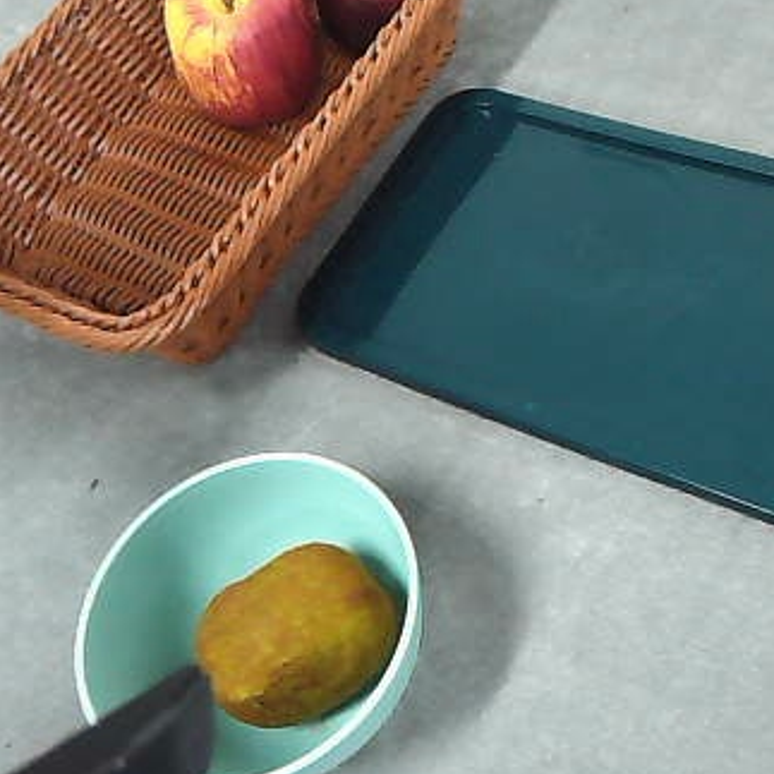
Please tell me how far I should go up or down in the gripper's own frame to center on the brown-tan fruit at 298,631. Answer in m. It's 0.121 m down in the gripper's frame.
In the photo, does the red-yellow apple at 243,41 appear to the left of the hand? yep
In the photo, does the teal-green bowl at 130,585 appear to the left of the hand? yep
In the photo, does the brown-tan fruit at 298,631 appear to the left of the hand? yep
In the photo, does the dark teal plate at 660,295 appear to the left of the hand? nope
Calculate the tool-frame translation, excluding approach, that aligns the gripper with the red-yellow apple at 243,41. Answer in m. Go 0.122 m left and 0.062 m up.
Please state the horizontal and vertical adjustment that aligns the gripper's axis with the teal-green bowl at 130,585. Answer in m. Go 0.135 m left and 0.115 m down.
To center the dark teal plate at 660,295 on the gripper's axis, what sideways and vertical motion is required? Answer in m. Shift 0.062 m right and 0.037 m down.
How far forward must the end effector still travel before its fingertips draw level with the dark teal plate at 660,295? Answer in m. About 0.343 m along the axis.
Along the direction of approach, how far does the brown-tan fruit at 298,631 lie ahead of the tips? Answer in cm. Roughly 21.3 cm.
